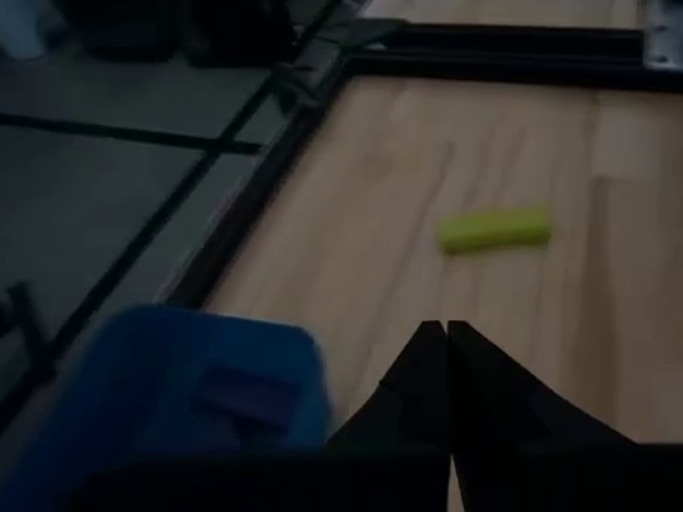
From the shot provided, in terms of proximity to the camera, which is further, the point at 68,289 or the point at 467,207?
the point at 68,289

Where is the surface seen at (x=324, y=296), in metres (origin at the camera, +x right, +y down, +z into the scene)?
(-0.011, 0.028, 0.342)

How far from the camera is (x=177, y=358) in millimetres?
312

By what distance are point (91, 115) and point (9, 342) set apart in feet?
3.992

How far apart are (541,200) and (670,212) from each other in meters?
0.088

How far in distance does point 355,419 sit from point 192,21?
8.337ft

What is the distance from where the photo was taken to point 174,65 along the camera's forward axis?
2494mm

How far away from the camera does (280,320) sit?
1.107 ft

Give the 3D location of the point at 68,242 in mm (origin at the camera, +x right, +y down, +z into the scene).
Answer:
(-940, -47, 1819)

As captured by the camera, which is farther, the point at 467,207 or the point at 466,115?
the point at 466,115

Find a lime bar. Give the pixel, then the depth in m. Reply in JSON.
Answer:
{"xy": [496, 230], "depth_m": 0.327}

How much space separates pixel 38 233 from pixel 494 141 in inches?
75.33

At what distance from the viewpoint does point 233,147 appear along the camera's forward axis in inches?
77.38

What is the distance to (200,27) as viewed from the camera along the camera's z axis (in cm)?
228.0

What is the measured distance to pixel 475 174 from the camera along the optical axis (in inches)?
15.07

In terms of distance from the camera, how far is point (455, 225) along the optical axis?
339 mm

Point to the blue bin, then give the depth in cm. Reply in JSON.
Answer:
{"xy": [141, 376], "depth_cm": 30.1}

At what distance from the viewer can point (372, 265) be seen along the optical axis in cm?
35.0

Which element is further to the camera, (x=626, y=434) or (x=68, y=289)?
(x=68, y=289)
